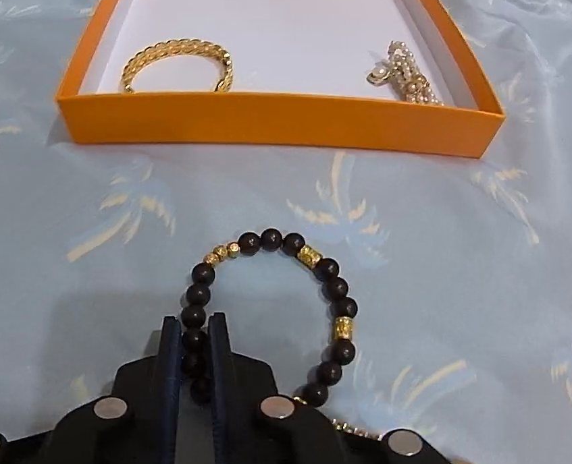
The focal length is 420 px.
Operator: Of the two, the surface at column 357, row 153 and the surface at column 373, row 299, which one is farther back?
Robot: The surface at column 357, row 153.
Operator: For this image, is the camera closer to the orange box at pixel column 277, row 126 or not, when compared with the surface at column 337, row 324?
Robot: No.
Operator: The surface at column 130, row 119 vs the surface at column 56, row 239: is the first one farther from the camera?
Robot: Yes.
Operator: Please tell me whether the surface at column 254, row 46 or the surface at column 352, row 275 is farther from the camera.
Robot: The surface at column 254, row 46.
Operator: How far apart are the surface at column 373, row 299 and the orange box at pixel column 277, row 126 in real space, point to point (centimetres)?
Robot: Around 8.1cm.
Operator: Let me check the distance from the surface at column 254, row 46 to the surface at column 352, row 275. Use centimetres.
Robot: Around 15.1cm.
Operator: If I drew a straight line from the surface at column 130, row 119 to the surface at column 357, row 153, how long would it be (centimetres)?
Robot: Around 10.1cm.
